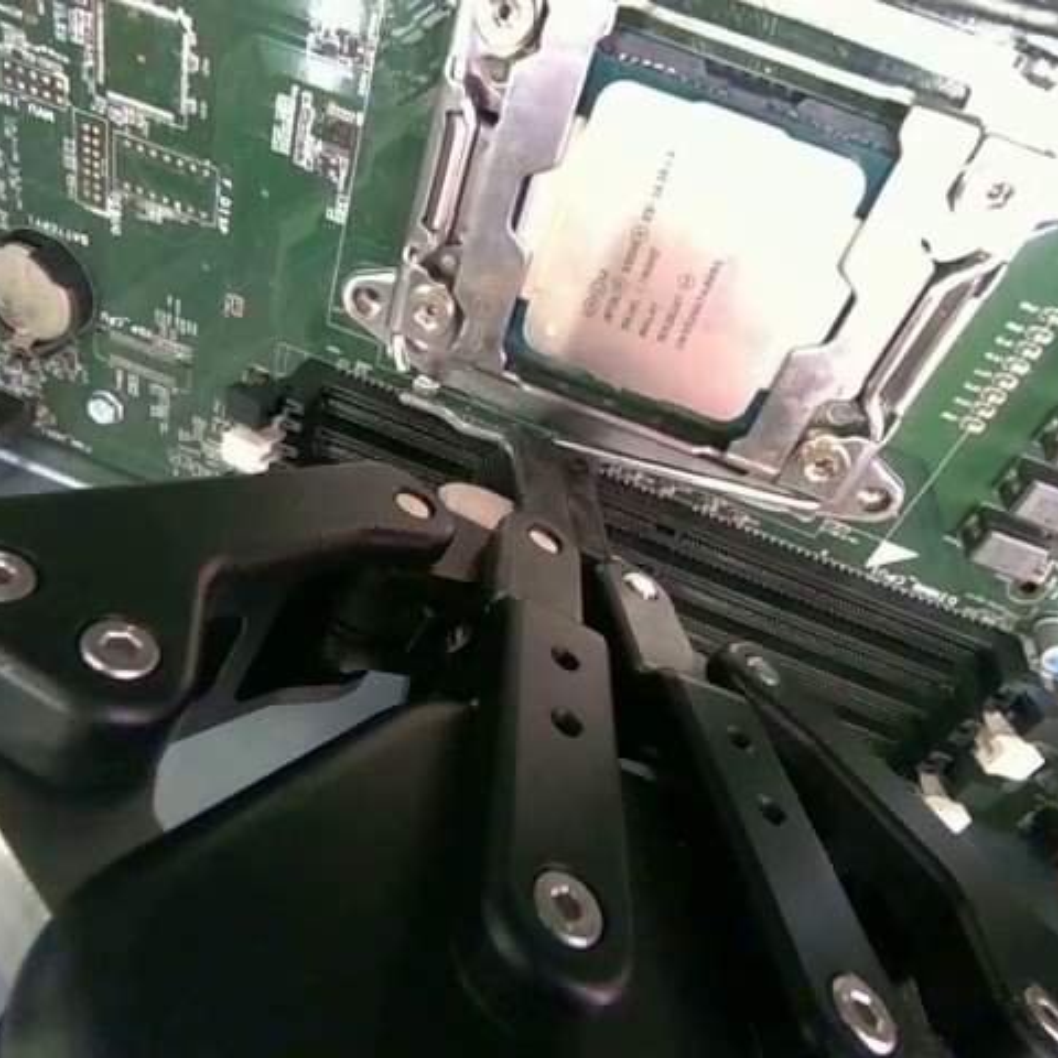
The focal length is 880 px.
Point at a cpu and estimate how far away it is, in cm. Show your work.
Location: (724, 256)
Opposite edges: (555, 201), (839, 315)
Size in pixels = sqrt((839 - 555)^2 + (315 - 201)^2) = 306 px
True size: about 4.5 cm
Depth = focal length * true size / size in pixels = 880 * 4.5 / 306 = 12.9 cm
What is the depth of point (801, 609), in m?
0.167
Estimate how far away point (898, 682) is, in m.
0.166
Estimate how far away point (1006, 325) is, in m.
0.129
